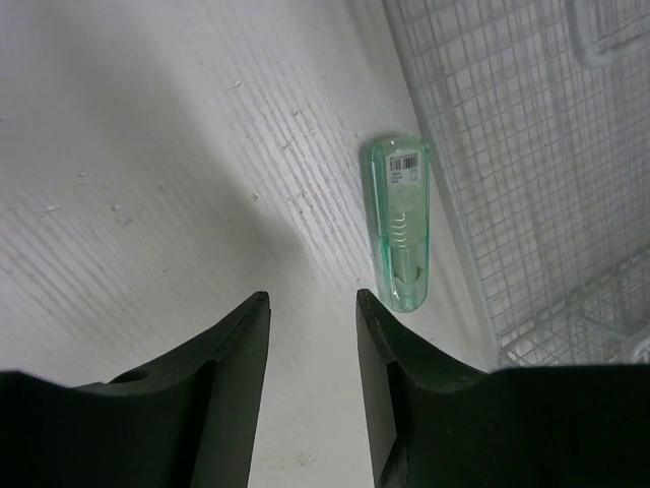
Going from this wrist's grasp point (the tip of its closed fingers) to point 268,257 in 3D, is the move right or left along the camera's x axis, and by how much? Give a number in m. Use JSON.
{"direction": "left", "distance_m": 0.021}

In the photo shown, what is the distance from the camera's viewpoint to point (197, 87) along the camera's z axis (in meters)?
0.154

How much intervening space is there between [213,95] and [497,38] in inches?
5.18

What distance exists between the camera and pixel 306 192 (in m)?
0.178

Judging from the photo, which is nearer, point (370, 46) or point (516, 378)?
point (516, 378)

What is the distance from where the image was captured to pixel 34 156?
144 millimetres

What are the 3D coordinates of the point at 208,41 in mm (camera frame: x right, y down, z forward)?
(-45, -78, 150)

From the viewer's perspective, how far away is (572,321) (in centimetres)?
24.9

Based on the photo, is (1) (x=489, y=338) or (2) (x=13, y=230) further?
(1) (x=489, y=338)

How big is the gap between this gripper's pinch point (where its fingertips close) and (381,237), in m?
0.055

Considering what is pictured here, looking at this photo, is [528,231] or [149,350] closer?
[149,350]

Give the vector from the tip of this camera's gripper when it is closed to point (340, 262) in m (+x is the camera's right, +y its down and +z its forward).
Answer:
(0.012, -0.012, 0.043)

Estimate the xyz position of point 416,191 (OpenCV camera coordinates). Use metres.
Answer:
(0.040, -0.025, 0.181)

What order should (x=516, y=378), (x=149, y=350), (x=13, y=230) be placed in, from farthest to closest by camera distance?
1. (x=149, y=350)
2. (x=13, y=230)
3. (x=516, y=378)

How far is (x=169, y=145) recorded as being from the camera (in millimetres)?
156

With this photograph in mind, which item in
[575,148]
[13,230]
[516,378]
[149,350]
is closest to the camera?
[516,378]

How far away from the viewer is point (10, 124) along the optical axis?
0.458 ft

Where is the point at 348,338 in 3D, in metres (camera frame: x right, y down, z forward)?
(0.011, 0.047, 0.206)

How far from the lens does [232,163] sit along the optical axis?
0.542ft

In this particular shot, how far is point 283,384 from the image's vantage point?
202mm

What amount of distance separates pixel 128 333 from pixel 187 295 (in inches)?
1.17

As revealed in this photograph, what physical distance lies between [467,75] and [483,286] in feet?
0.361

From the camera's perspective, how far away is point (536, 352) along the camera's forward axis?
0.812 ft

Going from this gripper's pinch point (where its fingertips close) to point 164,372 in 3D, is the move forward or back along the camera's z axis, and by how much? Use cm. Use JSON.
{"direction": "back", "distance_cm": 7.3}

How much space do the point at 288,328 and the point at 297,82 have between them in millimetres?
111

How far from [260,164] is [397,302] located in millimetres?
94
